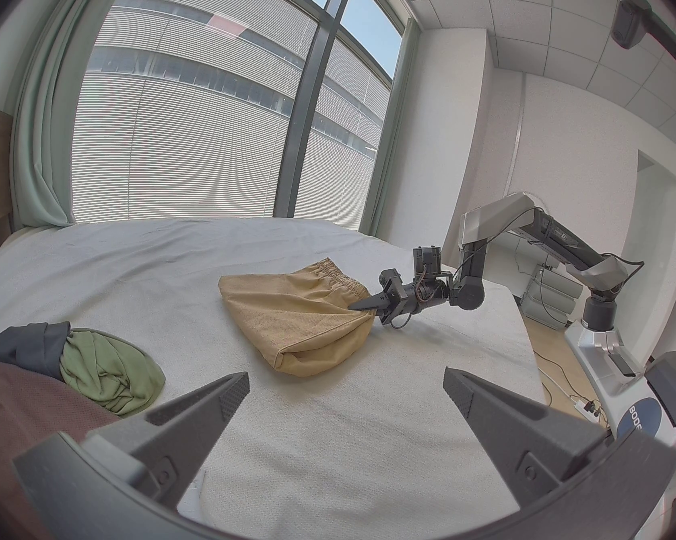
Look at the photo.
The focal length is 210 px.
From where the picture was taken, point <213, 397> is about 6.5 cm away.
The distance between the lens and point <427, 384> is 28.3 cm.
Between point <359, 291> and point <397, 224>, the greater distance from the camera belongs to point <397, 224>.
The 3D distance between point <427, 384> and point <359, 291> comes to 20.5 cm.
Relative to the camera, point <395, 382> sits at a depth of 28.1 cm.
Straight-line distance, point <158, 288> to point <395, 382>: 46.3 cm.
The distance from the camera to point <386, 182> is 203.3 cm.
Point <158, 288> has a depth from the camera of 33.5 cm.
